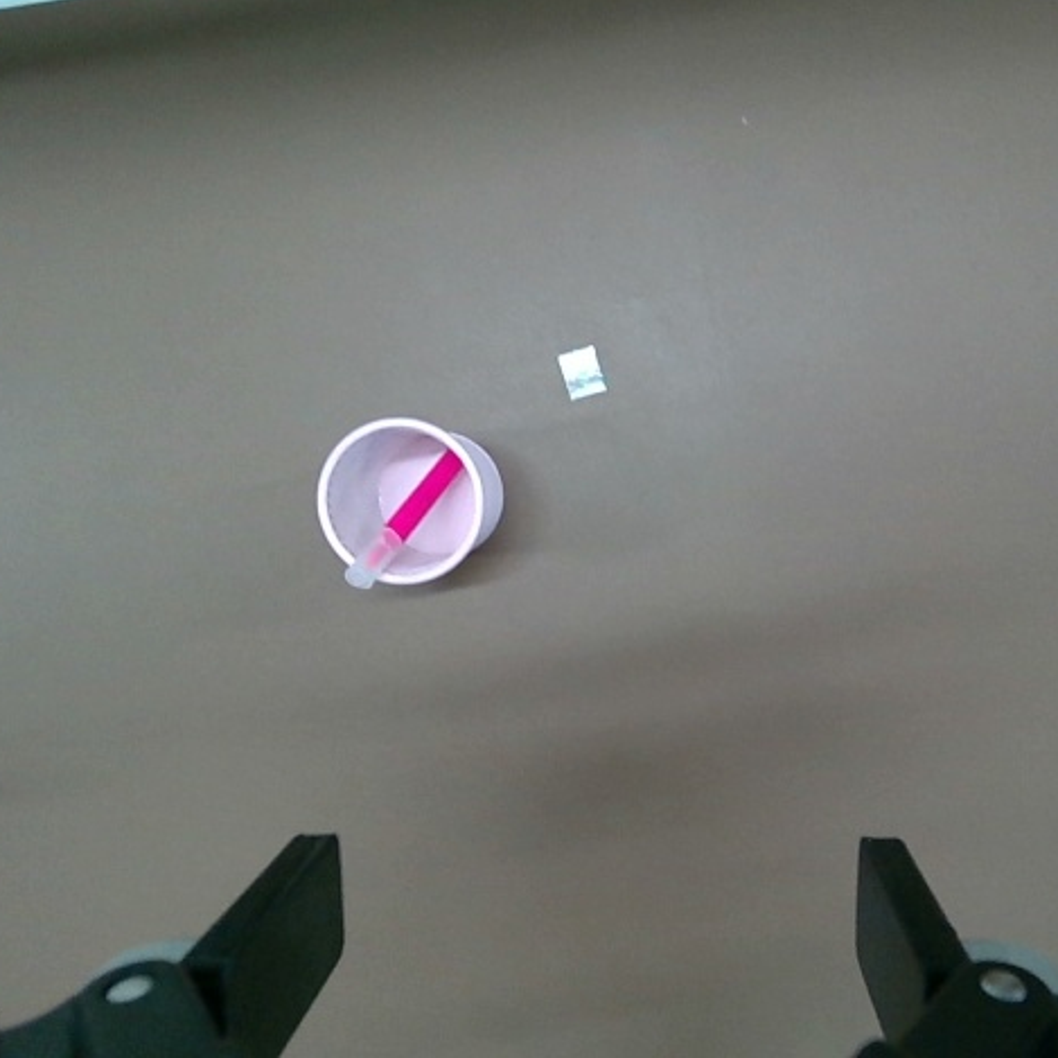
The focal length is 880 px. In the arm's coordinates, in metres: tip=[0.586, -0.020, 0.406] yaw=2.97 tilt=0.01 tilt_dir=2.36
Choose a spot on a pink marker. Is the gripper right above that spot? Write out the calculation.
Pink marker: at (373, 560)
Spot straight below the gripper: (638, 562)
Error right in the picture ≈ -0.142 m
Error up in the picture ≈ 0.017 m
Picture right, in the arm's axes = (cos(yaw), sin(yaw)) = (cos(2.97), sin(2.97)) = (-0.985, 0.171)
Picture up, in the arm's axes = (-sin(yaw), cos(yaw)) = (-0.171, -0.985)
Move = error right × picture right + error up × picture up = -0.142 × (-0.985, 0.171) + 0.017 × (-0.171, -0.985) = (0.137, -0.041) m
New position = tip + move = (0.586, -0.020) + (0.137, -0.041) = (0.723, -0.061) m
Length of the move = √(0.137² + (-0.041)²) = 0.143 m
Lined up (within 0.02 m)? 0.143 ≥ 0.02, so no
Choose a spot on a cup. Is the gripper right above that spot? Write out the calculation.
Cup: at (384, 459)
Spot straight below the gripper: (638, 562)
Error right in the picture ≈ -0.155 m
Error up in the picture ≈ 0.071 m
Picture right, in the arm's axes = (cos(yaw), sin(yaw)) = (cos(2.97), sin(2.97)) = (-0.985, 0.171)
Picture up, in the arm's axes = (-sin(yaw), cos(yaw)) = (-0.171, -0.985)
Move = error right × picture right + error up × picture up = -0.155 × (-0.985, 0.171) + 0.071 × (-0.171, -0.985) = (0.141, -0.096) m
New position = tip + move = (0.586, -0.020) + (0.141, -0.096) = (0.727, -0.116) m
Length of the move = √(0.141² + (-0.096)²) = 0.171 m
Lined up (within 0.02 m)? 0.171 ≥ 0.02, so no
